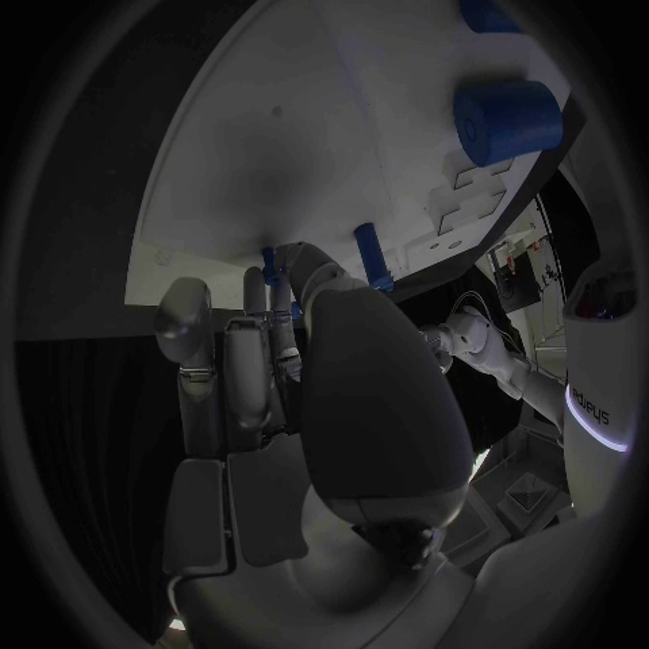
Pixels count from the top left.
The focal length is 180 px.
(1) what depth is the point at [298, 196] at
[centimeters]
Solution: 8.5 centimeters.
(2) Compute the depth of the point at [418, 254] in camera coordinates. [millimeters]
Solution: 229 millimeters.
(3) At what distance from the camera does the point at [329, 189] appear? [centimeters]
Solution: 8.6 centimeters.
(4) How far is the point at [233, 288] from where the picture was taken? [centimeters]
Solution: 18.1 centimeters.
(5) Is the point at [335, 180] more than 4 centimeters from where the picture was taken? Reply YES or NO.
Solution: YES.
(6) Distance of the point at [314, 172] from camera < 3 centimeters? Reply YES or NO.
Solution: NO.
